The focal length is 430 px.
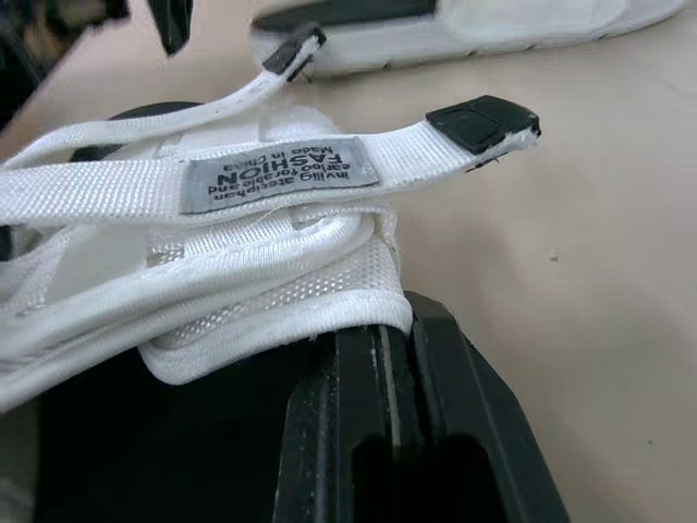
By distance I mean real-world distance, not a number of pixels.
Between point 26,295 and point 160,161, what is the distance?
0.113 ft

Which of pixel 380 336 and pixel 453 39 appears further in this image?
pixel 453 39

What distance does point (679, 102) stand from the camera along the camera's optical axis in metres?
0.185

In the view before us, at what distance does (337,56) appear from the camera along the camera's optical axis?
23.9 centimetres

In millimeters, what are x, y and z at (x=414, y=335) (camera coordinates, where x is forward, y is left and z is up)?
(73, -11, -12)

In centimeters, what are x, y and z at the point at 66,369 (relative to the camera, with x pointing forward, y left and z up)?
(7.4, 4.9, -1.8)

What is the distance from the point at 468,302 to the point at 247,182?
7.7cm

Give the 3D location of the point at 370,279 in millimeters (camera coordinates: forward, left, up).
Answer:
(76, -4, -3)

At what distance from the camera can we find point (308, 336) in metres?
0.072

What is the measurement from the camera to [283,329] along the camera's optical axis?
7.3cm

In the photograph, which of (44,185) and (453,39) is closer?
(44,185)

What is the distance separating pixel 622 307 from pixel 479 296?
1.53 inches

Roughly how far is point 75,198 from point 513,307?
0.363 ft

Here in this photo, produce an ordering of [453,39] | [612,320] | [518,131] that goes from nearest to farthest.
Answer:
[518,131] < [612,320] < [453,39]

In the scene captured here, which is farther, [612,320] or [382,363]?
[612,320]

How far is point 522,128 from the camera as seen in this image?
82 mm

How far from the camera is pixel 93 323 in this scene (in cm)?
7.1

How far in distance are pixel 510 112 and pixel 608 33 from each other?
0.689 ft

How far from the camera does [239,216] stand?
0.249 feet

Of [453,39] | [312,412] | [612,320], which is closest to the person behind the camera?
[312,412]

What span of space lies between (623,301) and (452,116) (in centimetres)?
7.7

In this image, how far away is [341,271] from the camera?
0.076 meters

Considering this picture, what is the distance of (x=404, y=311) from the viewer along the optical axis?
75 mm
